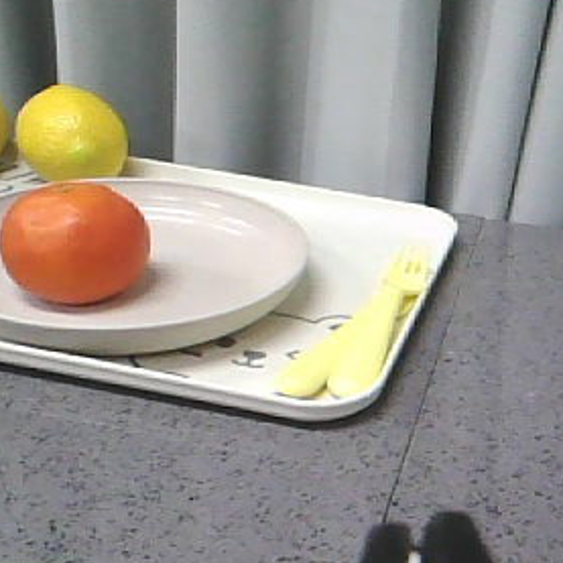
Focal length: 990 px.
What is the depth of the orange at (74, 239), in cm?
51.1
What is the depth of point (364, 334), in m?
0.512
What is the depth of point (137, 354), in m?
0.489
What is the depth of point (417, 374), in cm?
50.0
